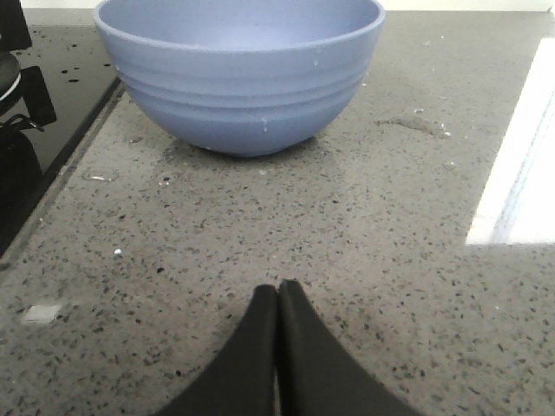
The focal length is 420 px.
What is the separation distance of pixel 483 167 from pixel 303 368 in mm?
207

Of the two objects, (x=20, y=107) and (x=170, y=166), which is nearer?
(x=170, y=166)

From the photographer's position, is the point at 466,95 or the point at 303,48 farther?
the point at 466,95

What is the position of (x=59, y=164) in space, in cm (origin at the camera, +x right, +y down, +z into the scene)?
(-12.0, -1.9, 23.1)

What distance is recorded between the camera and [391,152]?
0.25 m

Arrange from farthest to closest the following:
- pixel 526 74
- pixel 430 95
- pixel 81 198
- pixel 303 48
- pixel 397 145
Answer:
pixel 526 74 → pixel 430 95 → pixel 397 145 → pixel 81 198 → pixel 303 48

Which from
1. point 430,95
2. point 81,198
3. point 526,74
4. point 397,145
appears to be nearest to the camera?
point 81,198

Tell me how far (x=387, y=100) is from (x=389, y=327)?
0.20 meters

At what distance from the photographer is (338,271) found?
175 millimetres

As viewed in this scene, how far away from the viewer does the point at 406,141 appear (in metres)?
0.26

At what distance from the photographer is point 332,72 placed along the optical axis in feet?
0.62

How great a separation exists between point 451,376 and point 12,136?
0.839 ft

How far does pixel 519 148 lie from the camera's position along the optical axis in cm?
26.1

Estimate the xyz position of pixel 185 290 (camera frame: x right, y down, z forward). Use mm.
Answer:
(-37, 36, 165)

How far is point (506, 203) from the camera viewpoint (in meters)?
0.22

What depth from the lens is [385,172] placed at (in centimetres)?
23.6

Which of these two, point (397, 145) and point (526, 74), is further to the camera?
point (526, 74)

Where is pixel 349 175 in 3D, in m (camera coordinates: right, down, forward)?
(0.037, -0.013, 0.232)

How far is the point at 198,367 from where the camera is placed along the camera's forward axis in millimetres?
140

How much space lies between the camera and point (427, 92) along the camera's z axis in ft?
1.07

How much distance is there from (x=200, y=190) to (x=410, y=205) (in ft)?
0.35

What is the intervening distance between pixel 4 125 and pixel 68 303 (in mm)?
157

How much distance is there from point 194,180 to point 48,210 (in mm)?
70
